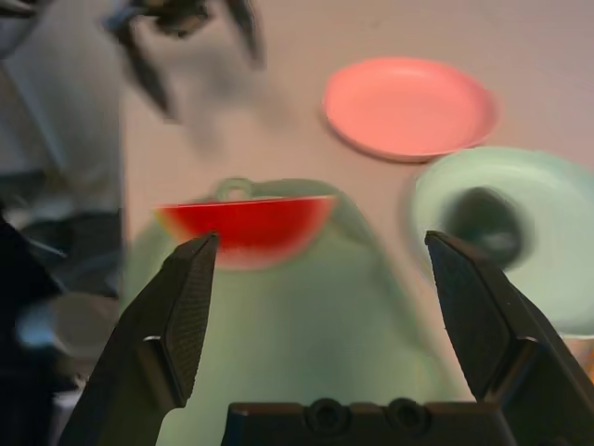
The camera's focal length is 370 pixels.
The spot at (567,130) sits thirty-seven centimetres from the camera.
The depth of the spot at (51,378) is thirty-five centimetres.
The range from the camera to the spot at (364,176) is thirty-five centimetres.
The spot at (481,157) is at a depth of thirty-three centimetres.
